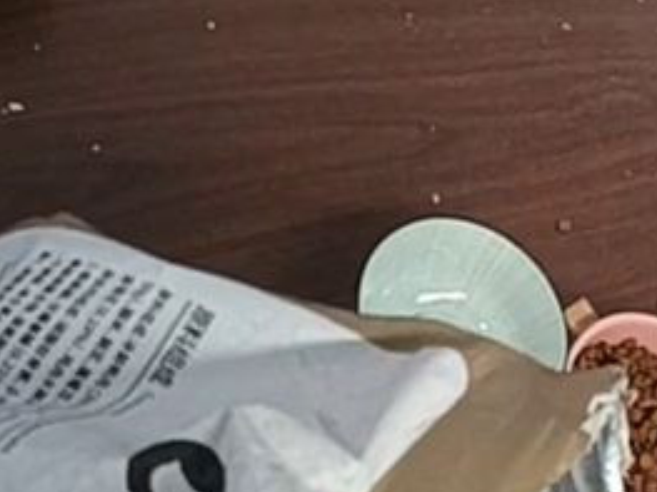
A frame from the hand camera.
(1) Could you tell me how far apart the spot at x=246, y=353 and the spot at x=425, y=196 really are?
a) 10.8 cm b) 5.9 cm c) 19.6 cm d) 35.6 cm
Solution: d
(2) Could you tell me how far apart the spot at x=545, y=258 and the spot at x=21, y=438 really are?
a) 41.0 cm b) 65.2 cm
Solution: a
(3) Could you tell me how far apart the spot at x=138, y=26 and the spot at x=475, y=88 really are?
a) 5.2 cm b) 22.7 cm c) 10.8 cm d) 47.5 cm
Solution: b
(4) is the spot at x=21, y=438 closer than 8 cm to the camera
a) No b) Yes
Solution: a
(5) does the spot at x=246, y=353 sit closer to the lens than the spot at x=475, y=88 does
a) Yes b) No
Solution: a
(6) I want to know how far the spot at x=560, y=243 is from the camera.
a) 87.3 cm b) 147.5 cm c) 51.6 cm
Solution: c
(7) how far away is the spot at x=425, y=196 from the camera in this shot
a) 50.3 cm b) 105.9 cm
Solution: a
